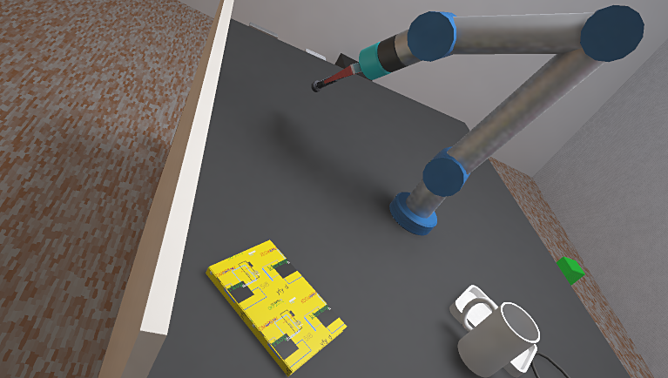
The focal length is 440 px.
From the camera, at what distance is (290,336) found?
594mm

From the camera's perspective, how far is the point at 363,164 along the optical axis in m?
1.09

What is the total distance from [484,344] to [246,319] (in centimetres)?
39.1

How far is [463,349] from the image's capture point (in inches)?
29.40

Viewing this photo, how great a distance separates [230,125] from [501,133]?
547 millimetres

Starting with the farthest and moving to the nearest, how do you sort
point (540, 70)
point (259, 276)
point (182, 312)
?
point (540, 70), point (259, 276), point (182, 312)

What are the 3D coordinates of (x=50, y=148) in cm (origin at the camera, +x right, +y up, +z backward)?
(-119.9, 17.1, -181.0)

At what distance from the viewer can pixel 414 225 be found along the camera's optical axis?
0.95 metres

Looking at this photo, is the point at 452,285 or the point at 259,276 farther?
the point at 452,285

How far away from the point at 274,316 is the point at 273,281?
6.0 cm

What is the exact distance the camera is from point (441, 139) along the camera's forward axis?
148.8 centimetres

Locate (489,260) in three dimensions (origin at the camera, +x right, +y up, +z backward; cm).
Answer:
(36.6, -17.0, -103.9)

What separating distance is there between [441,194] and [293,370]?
1.620ft

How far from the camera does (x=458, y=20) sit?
776 mm

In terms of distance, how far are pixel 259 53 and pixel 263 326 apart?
3.063ft

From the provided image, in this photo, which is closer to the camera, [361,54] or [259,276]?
[259,276]

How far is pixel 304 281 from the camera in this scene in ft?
2.24

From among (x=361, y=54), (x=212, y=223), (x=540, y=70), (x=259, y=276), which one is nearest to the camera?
(x=259, y=276)

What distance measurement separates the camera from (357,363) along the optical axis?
634 mm

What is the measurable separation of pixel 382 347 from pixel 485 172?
0.94m

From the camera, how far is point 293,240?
761 mm

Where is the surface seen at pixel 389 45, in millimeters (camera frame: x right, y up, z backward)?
(106, 273, -841)

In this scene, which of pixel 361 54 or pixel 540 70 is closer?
pixel 540 70
